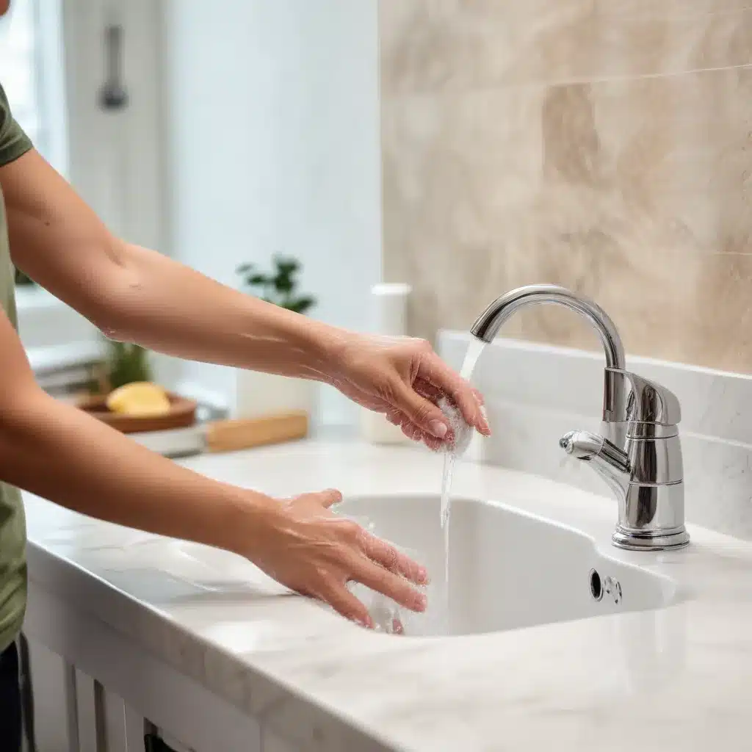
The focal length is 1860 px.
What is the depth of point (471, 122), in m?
1.954
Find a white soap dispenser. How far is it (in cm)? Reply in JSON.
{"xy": [392, 327], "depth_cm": 204.5}
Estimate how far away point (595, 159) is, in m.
1.793
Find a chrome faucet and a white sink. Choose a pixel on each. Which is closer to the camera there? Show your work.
Chrome faucet: pixel (624, 429), depth ≈ 162.8 cm
White sink: pixel (478, 570), depth ≈ 180.9 cm
Compare the depths: 162.8 < 180.9
Closer to the camera: chrome faucet
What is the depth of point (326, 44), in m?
2.268
